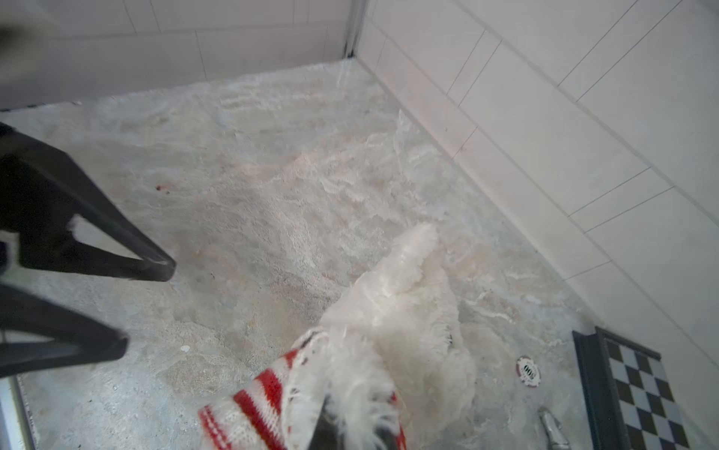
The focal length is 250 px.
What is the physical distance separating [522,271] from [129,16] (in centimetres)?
79.7

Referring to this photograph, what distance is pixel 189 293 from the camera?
0.32 m

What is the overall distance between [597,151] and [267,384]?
56.2 centimetres

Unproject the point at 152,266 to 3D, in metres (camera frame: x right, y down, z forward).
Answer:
(-0.114, 0.013, 0.149)

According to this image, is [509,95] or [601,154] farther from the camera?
[509,95]

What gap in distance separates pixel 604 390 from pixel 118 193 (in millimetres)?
747

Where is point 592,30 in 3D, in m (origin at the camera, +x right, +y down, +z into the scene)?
(0.351, -0.281, 0.362)

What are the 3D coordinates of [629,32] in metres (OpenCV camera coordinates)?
(0.376, -0.261, 0.339)

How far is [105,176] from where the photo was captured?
0.35 metres

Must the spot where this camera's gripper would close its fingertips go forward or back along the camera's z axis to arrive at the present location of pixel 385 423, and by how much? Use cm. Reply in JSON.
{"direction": "back", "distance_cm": 2.5}

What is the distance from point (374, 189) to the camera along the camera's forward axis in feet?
1.55

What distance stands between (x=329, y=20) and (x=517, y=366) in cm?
77.8

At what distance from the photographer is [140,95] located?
0.43m

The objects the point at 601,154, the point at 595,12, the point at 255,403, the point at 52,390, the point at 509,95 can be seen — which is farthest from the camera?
the point at 509,95

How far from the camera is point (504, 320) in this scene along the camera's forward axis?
1.370 feet

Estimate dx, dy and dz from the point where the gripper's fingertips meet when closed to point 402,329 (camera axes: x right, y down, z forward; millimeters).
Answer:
(35, -1, 59)

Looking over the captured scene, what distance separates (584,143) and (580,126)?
27mm

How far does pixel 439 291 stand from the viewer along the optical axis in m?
0.17

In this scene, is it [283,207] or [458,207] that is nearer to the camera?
[283,207]

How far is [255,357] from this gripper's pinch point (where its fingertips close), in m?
0.25

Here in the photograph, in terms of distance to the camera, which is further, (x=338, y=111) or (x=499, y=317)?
(x=338, y=111)

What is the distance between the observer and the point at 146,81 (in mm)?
490

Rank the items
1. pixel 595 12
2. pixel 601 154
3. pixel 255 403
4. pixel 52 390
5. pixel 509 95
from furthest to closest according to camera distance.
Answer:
pixel 509 95 > pixel 601 154 > pixel 595 12 > pixel 52 390 > pixel 255 403

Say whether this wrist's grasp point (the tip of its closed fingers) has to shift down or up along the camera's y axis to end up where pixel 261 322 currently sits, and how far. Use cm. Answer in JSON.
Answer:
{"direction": "down", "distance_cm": 4.6}

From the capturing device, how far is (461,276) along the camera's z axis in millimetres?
435

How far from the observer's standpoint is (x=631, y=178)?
388mm

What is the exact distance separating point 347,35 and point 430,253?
2.332 ft
